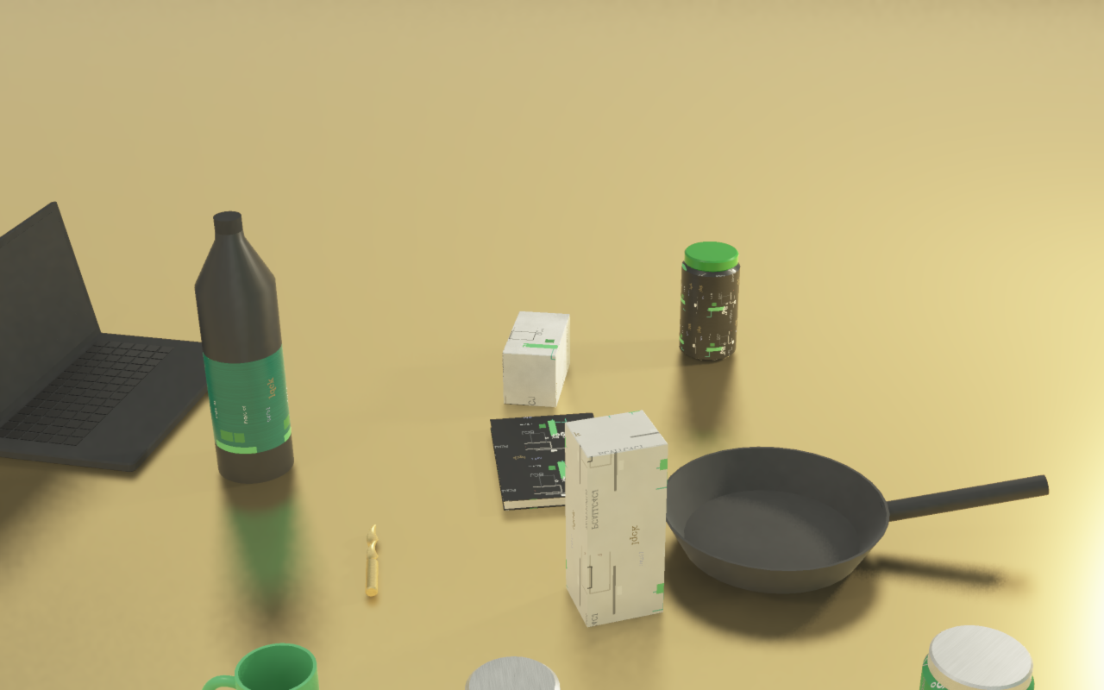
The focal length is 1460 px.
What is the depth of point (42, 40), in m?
3.448
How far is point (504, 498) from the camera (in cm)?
161.5
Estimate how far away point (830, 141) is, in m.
2.729
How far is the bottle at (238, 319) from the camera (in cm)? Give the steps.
Real span ≈ 31.8 cm
Opposite edges: (225, 211), (259, 482)
Span in the image = √((259 - 225)² + (482 - 211)²) = 273 px
Depth = focal length × real span / span in the image = 1460 × 31.8 / 273 = 170.1 cm
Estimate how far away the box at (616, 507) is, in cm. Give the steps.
Real span ≈ 20.7 cm
Opposite edges: (616, 414), (616, 621)
Span in the image = 621 - 414 = 207 px
Depth = focal length × real span / span in the image = 1460 × 20.7 / 207 = 146.0 cm
